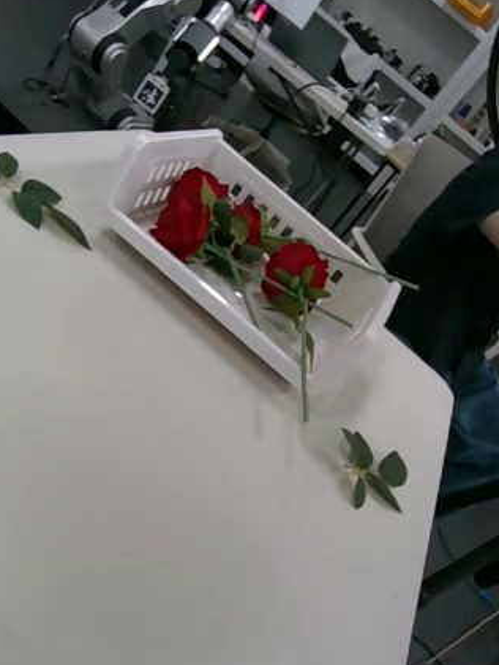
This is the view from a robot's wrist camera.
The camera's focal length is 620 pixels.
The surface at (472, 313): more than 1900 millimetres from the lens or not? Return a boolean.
false
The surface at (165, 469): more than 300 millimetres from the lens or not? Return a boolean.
true
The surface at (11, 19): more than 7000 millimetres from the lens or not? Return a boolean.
false
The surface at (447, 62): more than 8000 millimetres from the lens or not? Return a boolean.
false
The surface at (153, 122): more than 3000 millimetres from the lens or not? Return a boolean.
false
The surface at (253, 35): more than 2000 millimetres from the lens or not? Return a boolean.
true
